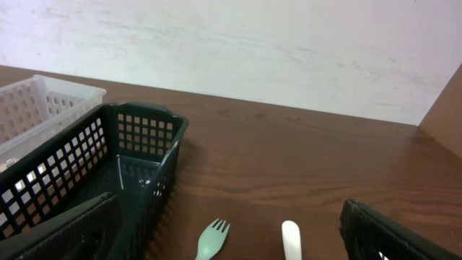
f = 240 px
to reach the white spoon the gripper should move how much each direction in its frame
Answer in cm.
right 7.6; down 16.3; forward 13.9
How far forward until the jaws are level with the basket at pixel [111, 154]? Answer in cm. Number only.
23.2
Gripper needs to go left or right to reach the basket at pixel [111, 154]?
left
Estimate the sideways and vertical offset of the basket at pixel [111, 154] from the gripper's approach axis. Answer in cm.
left 17.9; down 11.1
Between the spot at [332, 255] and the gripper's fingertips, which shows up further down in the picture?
the spot at [332, 255]
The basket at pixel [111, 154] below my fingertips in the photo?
no
